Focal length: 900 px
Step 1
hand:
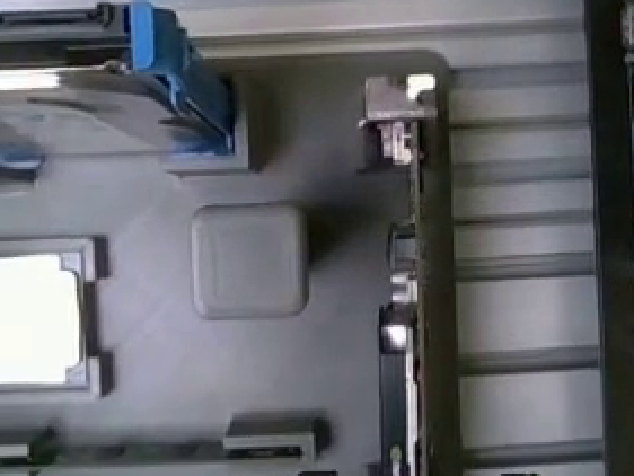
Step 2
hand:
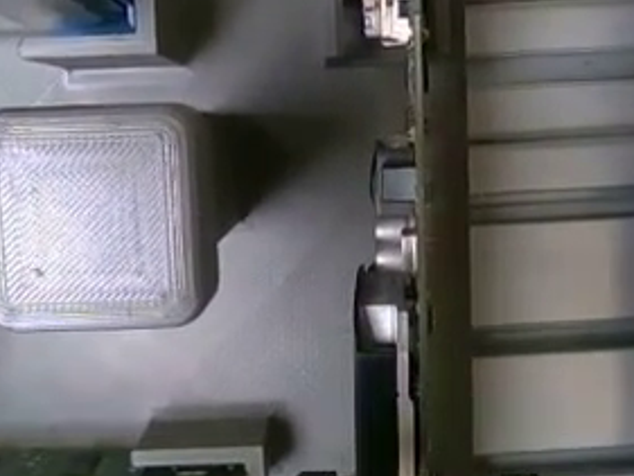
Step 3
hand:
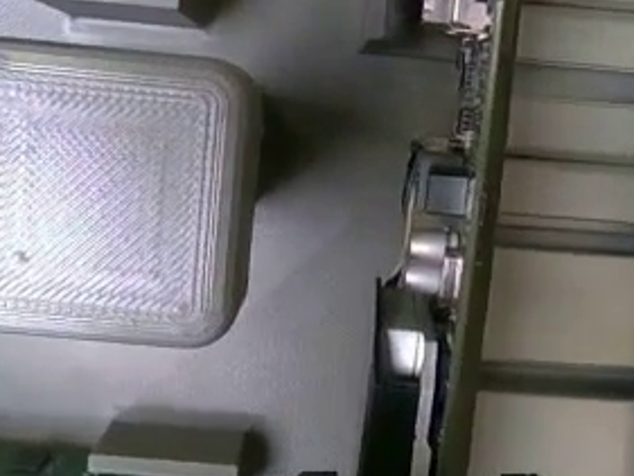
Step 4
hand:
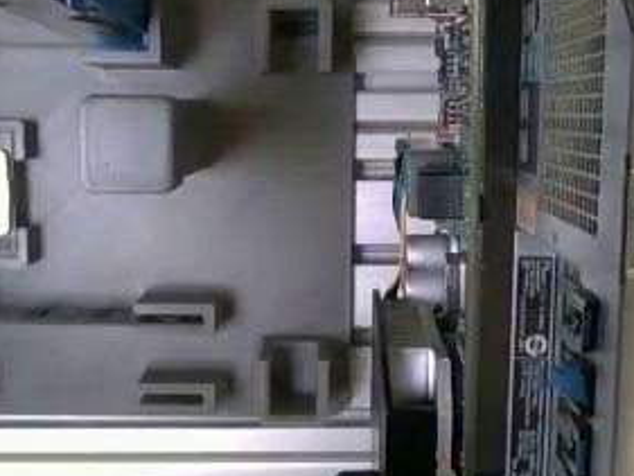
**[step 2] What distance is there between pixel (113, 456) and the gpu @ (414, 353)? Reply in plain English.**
The distance from pixel (113, 456) to the gpu @ (414, 353) is 0.114 m.

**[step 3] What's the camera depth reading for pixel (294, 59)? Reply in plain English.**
In camera coordinates, pixel (294, 59) has a depth of 0.220 m.

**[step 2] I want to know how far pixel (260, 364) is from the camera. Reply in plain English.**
The estimated depth of pixel (260, 364) from the camera is 0.258 m.

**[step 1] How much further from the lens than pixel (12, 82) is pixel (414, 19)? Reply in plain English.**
Seen from the camera, pixel (414, 19) lies further off than pixel (12, 82) by about 0.145 m.

